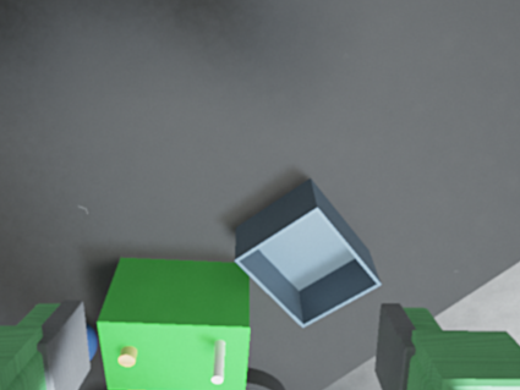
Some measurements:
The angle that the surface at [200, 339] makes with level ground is 0 degrees.
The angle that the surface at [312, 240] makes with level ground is 0 degrees.
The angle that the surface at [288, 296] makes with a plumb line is 0 degrees.
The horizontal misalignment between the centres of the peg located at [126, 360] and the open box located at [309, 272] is 12.6 cm.
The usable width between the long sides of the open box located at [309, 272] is 6.1 cm.
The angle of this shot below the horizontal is 60 degrees.
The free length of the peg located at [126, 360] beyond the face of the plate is 0.8 cm.
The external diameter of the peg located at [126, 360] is 1.0 cm.
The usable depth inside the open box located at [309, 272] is 3.7 cm.
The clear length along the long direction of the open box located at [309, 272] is 7.3 cm.
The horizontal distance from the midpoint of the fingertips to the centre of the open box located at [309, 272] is 10.5 cm.
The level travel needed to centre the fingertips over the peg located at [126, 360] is 15.5 cm.
